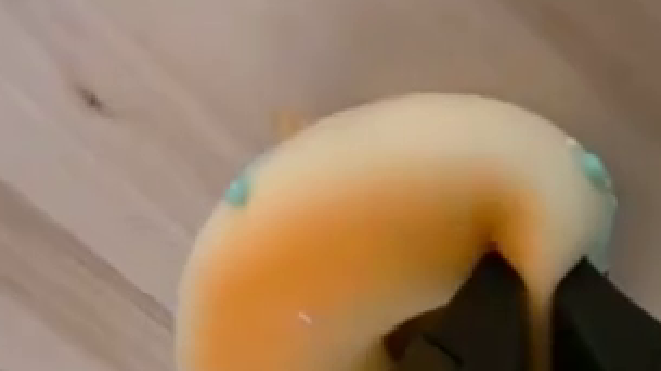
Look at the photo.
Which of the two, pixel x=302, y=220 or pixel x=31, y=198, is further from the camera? Pixel x=31, y=198
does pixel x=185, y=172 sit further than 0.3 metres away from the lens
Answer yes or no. No
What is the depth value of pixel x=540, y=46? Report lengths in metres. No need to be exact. 0.11 metres
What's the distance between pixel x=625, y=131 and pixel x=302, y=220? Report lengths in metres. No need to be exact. 0.05 metres
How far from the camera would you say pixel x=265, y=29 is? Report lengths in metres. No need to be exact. 0.12 metres
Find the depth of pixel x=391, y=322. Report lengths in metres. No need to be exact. 0.11 metres
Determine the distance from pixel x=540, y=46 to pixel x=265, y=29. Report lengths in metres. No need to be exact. 0.05 metres
